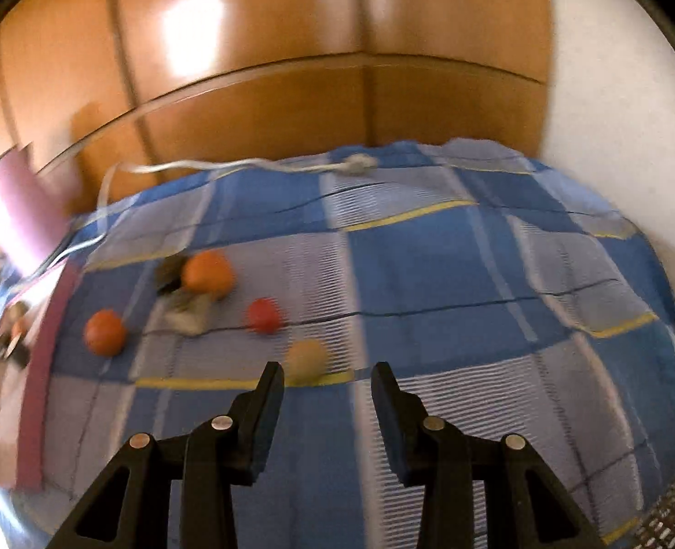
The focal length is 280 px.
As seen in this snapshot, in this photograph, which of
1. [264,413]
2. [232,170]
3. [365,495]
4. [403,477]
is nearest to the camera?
[403,477]

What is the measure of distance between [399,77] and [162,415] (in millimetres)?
514

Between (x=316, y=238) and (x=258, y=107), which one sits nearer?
(x=316, y=238)

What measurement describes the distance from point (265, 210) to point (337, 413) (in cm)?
24.0

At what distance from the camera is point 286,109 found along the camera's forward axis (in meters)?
0.39

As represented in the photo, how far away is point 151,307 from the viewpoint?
21.7 centimetres

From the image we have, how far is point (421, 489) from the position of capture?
0.11 m

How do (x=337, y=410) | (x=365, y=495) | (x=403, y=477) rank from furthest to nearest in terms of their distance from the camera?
(x=337, y=410)
(x=365, y=495)
(x=403, y=477)

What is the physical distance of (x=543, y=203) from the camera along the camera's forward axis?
0.31m

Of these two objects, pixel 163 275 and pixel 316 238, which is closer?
pixel 163 275

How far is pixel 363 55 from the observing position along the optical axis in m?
0.34

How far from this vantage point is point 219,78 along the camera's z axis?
33.4cm

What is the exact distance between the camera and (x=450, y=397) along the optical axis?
0.15 metres

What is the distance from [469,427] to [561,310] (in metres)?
0.14

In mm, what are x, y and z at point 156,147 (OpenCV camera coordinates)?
(-318, -233, 389)

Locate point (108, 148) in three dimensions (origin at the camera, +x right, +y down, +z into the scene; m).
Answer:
(-0.427, -0.249, 0.360)

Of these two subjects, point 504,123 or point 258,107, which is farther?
point 504,123

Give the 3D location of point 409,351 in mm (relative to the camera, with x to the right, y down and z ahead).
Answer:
(48, 50, 175)

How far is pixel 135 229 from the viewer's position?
1.052 feet

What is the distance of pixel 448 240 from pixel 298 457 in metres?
0.21

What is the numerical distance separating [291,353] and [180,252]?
0.20 metres

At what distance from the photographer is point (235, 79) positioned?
34.1 cm

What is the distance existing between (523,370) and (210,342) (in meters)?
0.22
